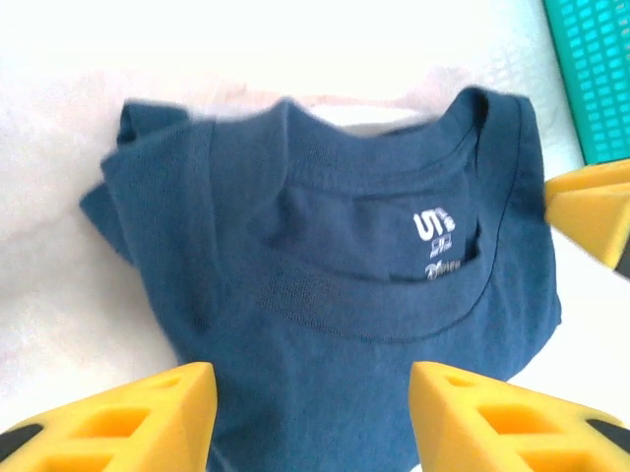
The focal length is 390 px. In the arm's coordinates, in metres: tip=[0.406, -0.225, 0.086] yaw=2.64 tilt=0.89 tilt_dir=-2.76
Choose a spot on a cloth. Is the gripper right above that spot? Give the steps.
Cloth: pixel (313, 394)
Spot straight below the gripper: (250, 369)
Error right in the image ≈ 0.021 m
Error up in the image ≈ -0.010 m
Image right, in the arm's axes = (cos(yaw), sin(yaw)) = (cos(2.64), sin(2.64)) = (-0.877, 0.481)
Image up, in the arm's axes = (-sin(yaw), cos(yaw)) = (-0.481, -0.877)
Move = error right · image right + error up · image up = 0.021 · (-0.877, 0.481) + (-0.010) · (-0.481, -0.877) = (-0.014, 0.019) m
Goal = tip + move = (0.406, -0.225) + (-0.014, 0.019) = (0.392, -0.206) m
Length of the move = √((-0.014)² + 0.019²) = 0.024 m
Lined up (within 0.02 m)? 0.024 ≥ 0.02, so no
